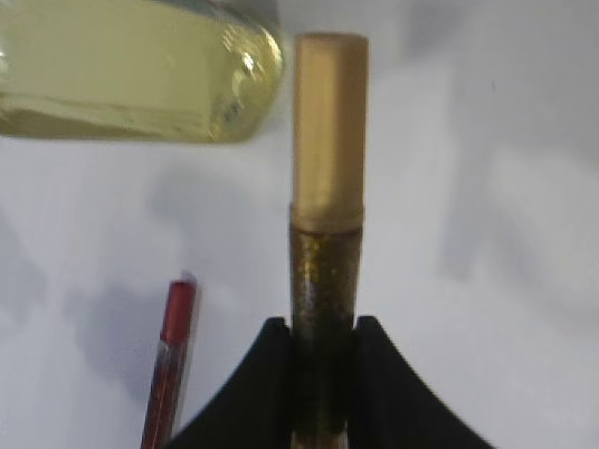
(1) Checking: how far is the spot at pixel (x=552, y=7) from the gold glitter glue stick near (x=327, y=172)?
[1] 0.10 m [2] 0.28 m [3] 0.17 m [4] 0.06 m
Solution: [3]
(2) whether the spot at pixel (x=341, y=421) is farther from the viewer than the gold glitter glue stick near (x=327, y=172)
[1] No [2] Yes
Solution: [2]
(3) how far between the spot at pixel (x=216, y=242) and the spot at pixel (x=295, y=337)
[1] 0.21 m [2] 0.35 m
Solution: [1]
(4) Pick the nearer of the spot at pixel (x=545, y=237) and the spot at pixel (x=379, y=151).
[1] the spot at pixel (x=545, y=237) [2] the spot at pixel (x=379, y=151)
Solution: [1]
